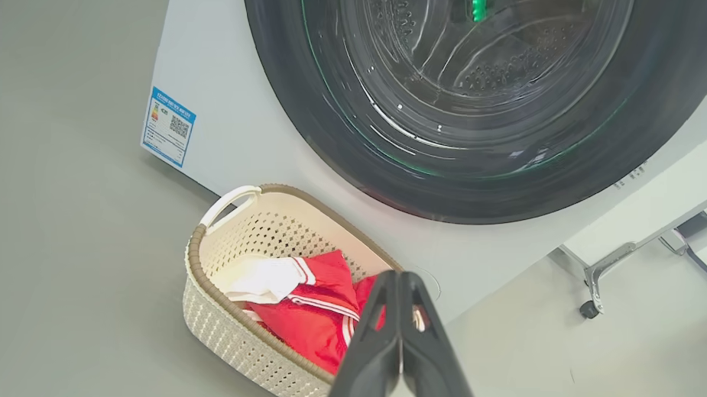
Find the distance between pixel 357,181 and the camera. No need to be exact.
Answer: around 19 inches
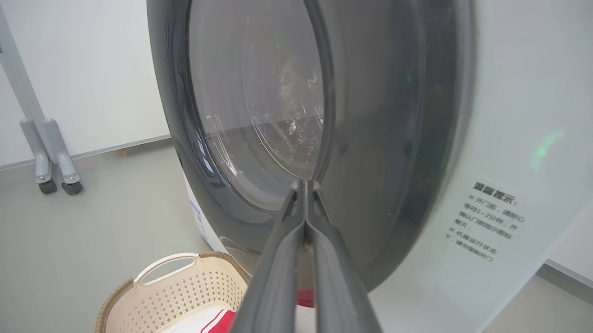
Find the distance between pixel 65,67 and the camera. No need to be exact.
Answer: around 30 inches
